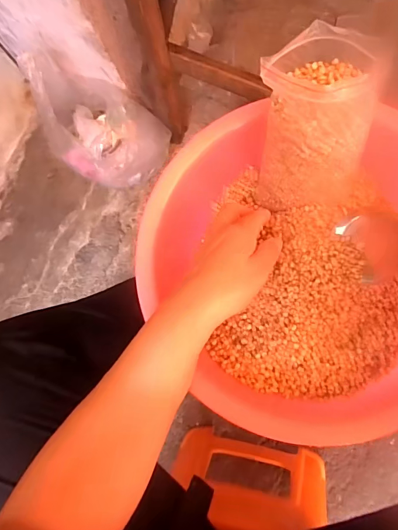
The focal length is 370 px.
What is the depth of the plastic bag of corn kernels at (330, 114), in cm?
35.7
